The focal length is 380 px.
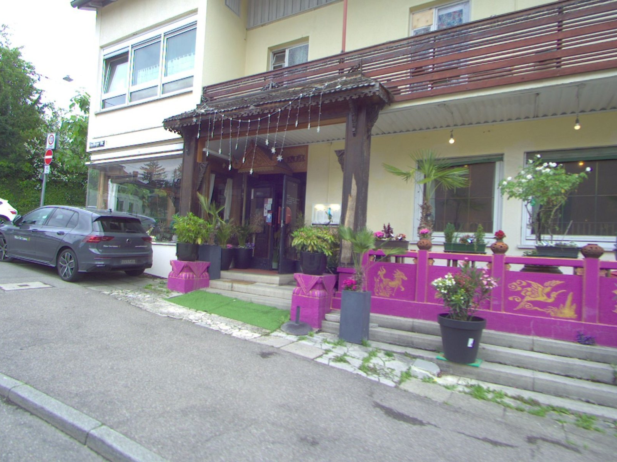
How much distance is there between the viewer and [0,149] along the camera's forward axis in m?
19.2

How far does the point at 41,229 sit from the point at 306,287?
5.84 m

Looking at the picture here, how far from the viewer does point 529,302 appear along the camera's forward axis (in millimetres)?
5261

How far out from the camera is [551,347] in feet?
16.1

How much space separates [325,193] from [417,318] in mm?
3767

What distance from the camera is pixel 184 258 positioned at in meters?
7.58

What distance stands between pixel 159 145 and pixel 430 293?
730 cm

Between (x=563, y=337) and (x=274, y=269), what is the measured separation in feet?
21.8

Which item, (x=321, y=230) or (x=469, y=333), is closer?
(x=469, y=333)

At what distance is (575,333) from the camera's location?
4.94 m

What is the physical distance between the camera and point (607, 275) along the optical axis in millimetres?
4936

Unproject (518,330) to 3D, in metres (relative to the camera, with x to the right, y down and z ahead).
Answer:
(2.80, 1.28, 5.21)

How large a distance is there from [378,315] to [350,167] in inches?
93.9

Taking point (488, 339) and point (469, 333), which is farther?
point (488, 339)

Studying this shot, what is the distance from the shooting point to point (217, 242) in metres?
9.04

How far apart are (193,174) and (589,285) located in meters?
7.15

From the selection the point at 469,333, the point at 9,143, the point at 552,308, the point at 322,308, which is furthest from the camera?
the point at 9,143

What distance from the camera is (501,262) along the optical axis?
213 inches

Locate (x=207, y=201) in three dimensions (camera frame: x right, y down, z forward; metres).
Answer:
(-2.26, -0.63, 8.41)

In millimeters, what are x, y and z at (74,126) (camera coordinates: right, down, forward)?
(-9420, -4070, 14939)

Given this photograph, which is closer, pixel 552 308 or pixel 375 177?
pixel 552 308

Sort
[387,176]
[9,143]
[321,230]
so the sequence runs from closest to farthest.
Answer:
[321,230], [387,176], [9,143]

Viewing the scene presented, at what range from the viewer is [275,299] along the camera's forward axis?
23.2 ft
